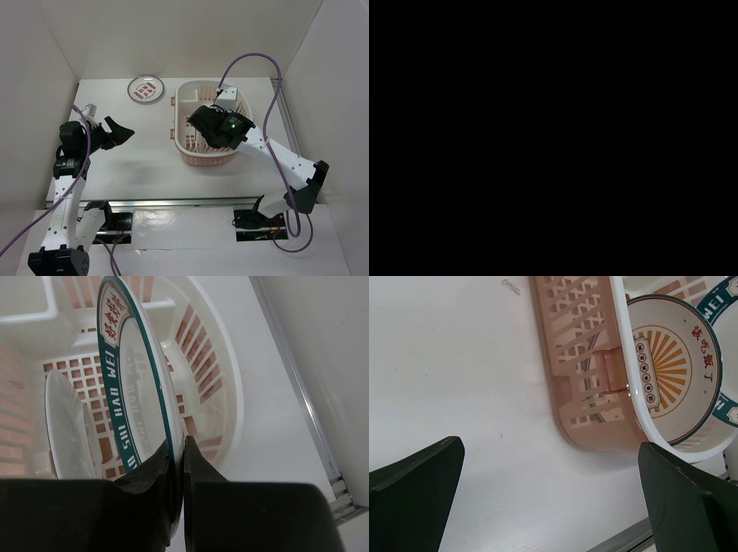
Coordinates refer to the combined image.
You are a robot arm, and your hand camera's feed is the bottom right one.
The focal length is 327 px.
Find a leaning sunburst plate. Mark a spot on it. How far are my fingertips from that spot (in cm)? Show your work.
Where the fingertips would meet: pixel (549, 445), depth ≈ 14.9 cm
Leaning sunburst plate: pixel (674, 369), depth ≈ 40.8 cm
Ahead = object depth - fingertip depth = 40.8 - 14.9 = 25.9 cm
Right of the fingertips ≈ 14.7 cm
Down from the fingertips ≈ -6.7 cm
Total distance = sqrt(ahead^2 + right^2 + down^2) = sqrt(25.9^2 + 14.7^2 + (-6.7)^2) = 30.5 cm
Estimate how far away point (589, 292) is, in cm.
36.3
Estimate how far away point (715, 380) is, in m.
0.364
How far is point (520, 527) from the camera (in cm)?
39.7
